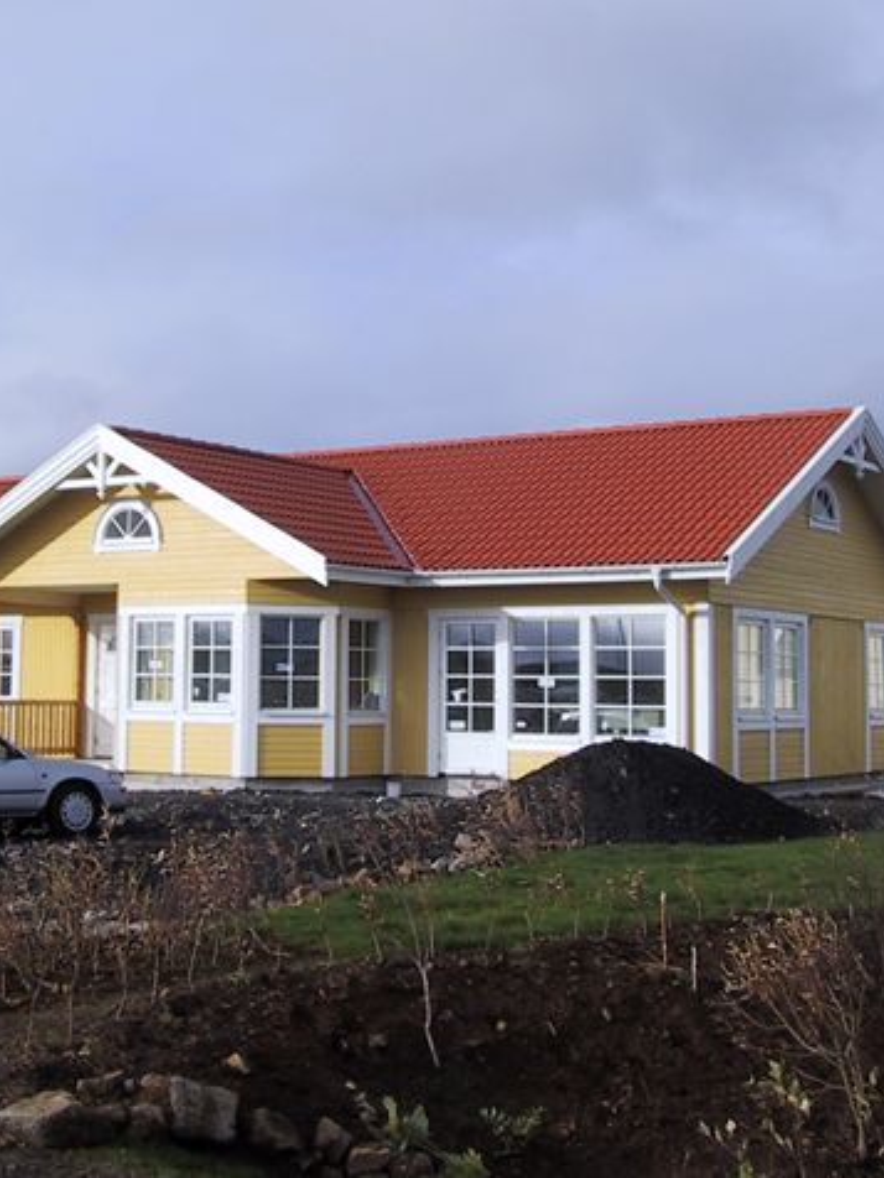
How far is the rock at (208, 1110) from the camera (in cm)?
698.8
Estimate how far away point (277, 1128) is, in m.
7.14
